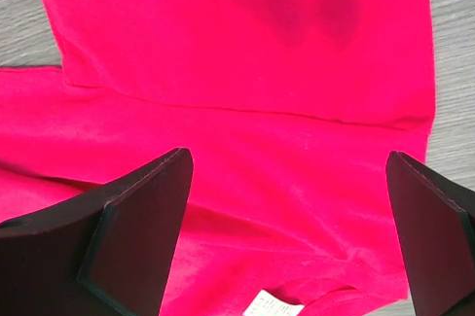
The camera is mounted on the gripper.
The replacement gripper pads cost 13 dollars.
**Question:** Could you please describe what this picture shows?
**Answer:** A piece of fabric lies spread and partly folded on a wood-grain surface, with a gripper's two jaws reaching in from the sides.

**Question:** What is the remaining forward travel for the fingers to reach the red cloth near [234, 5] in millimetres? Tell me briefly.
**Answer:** About 83 millimetres.

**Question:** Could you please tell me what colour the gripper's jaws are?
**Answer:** Dark grey or black

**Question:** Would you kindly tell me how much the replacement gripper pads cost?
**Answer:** The replacement gripper pads cost 13 dollars.

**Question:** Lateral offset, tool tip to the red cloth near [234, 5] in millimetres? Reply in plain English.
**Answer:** Roughly 28 millimetres to the left for the red cloth near [234, 5].

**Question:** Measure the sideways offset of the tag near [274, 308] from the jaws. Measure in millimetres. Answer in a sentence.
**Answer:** I'd say 11 millimetres to the left.

